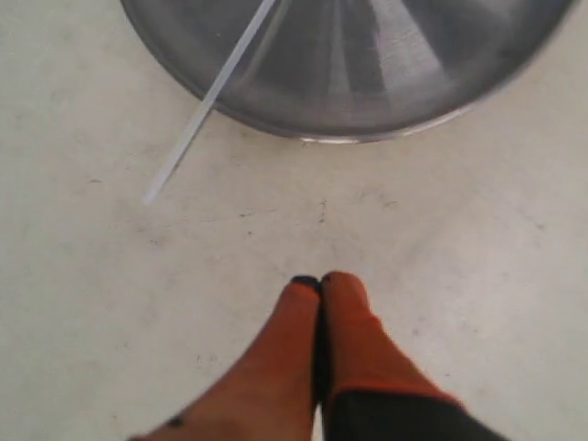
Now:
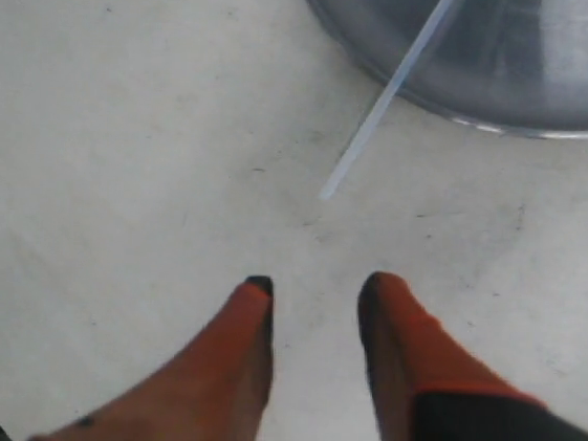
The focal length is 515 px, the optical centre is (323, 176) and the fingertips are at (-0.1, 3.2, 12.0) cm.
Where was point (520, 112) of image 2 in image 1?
[318, 122]
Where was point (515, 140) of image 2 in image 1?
[318, 146]
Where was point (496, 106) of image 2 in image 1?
[299, 117]
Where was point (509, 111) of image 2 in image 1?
[310, 121]
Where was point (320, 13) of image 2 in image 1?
[144, 36]
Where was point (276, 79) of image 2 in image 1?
[110, 96]
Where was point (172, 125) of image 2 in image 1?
[10, 140]
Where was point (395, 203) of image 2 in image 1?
[220, 206]
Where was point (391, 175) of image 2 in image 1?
[216, 181]
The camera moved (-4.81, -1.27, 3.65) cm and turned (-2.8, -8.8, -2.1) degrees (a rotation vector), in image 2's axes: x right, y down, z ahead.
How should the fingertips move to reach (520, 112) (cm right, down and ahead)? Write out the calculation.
In image 1: (318, 122)
Lens distortion: small
Corrected for the turn = (318, 122) rotated by (2.8, 8.8, 2.1) degrees = (400, 97)
Disparity in x = 400 - 520 = -120 px
Pixels from centre = 400 - 323 = 77 px
Depth = (focal length × move right - pixels from centre × move ahead) / disparity = (515 × (-4.81) - 77 × 3.65) / (-120) = (-2477.15 - 281.05) / (-120) = -2758.2 / (-120) = 23.0 cm
Right of the camera = (x - centre x) × depth / focal length = (520 - 323) × 23.0 / 515 = 8.8 cm
Down from the camera = (y - centre y) × depth / focal length = (112 - 176) × 23.0 / 515 = -2.9 cm
From the fingertips = (right, down, depth) - fingertips = (8.8, -2.9, 23.0) - (-0.1, 3.2, 12.0) = (8.9, -6.1, 11.0) cm
Between the fingers? no
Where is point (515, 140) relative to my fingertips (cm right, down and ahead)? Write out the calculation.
In image 1: (318, 146)
Lens distortion: small
Corrected for the turn = (318, 146) rotated by (2.8, 8.8, 2.1) degrees = (399, 121)
Disparity in x = 399 - 515 = -116 px
Pixels from centre = 399 - 323 = 76 px
Depth = (focal length × move right - pixels from centre × move ahead) / disparity = (515 × (-4.81) - 76 × 3.65) / (-116) = (-2477.15 - 277.4) / (-116) = -2754.55 / (-116) = 23.7 cm
Right of the camera = (x - centre x) × depth / focal length = (515 - 323) × 23.7 / 515 = 8.8 cm
Down from the camera = (y - centre y) × depth / focal length = (140 - 176) × 23.7 / 515 = -1.7 cm
From the fingertips = (right, down, depth) - fingertips = (8.8, -1.7, 23.7) - (-0.1, 3.2, 12.0) = (8.9, -4.9, 11.7) cm
Between the fingers? no
